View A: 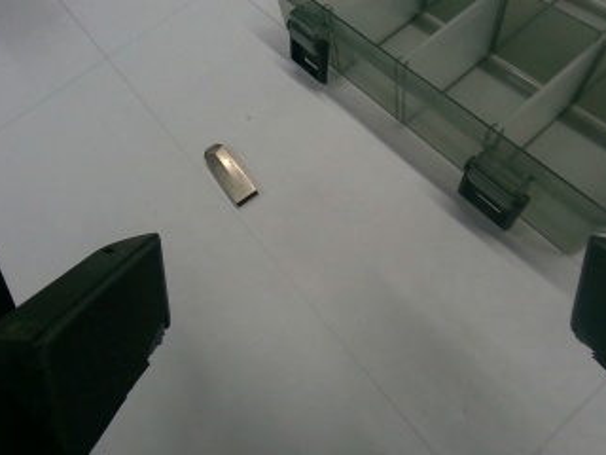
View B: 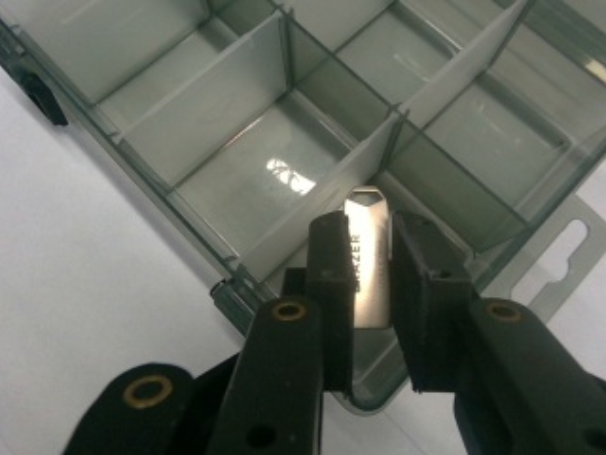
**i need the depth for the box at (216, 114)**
13.9cm, roughly.

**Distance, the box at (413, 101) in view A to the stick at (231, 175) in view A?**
About 9.4cm apart.

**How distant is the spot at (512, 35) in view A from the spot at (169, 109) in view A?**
18.2cm

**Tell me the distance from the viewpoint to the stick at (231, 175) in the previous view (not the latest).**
It's roughly 20.9cm from the lens.

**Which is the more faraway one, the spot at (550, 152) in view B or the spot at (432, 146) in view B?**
The spot at (550, 152) in view B is more distant.

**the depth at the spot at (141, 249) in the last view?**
Looks like 15.1cm.

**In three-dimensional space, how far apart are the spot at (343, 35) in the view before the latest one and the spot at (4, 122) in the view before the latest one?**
The distance is about 21.4cm.

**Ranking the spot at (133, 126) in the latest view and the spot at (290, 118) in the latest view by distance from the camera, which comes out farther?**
It's the spot at (290, 118) in the latest view.

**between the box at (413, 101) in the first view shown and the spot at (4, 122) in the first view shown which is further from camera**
The farther one is the spot at (4, 122) in the first view shown.

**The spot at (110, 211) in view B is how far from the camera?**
15.5cm, roughly.

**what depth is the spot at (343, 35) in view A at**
It's roughly 18.2cm from the lens.

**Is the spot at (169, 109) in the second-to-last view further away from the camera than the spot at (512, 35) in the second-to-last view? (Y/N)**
Y

